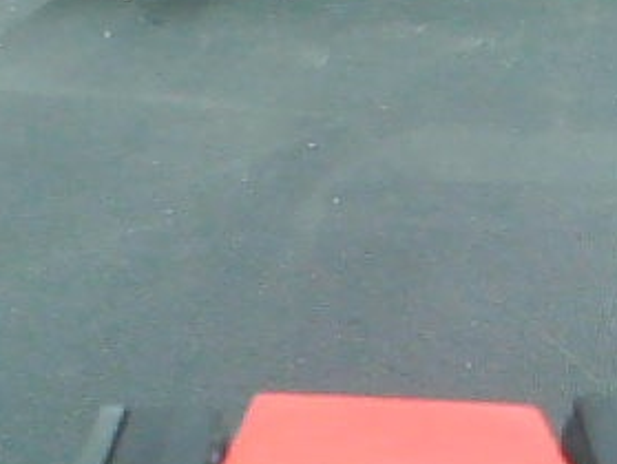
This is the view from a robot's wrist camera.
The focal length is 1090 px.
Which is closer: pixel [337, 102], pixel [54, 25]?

Pixel [337, 102].

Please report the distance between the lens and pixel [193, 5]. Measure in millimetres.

930 millimeters.

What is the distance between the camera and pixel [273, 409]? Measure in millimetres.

113 millimeters.

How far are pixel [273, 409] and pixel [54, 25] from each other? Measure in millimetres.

852 millimeters.

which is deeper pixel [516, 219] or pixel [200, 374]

Pixel [516, 219].

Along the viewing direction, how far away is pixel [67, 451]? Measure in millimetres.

501 millimeters.

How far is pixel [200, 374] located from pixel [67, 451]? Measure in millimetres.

71 millimeters.

